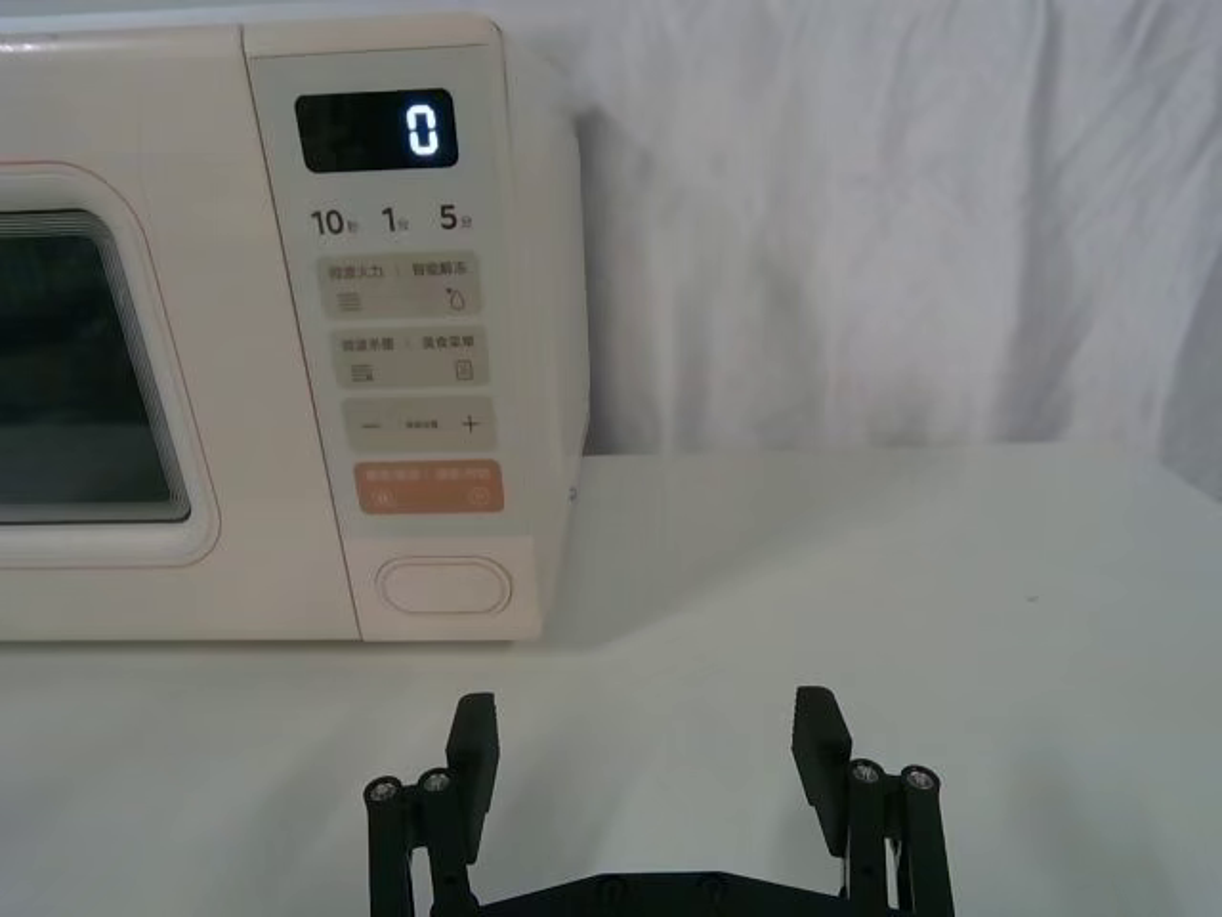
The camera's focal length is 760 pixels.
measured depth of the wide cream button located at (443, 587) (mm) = 315
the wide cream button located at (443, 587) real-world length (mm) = 56
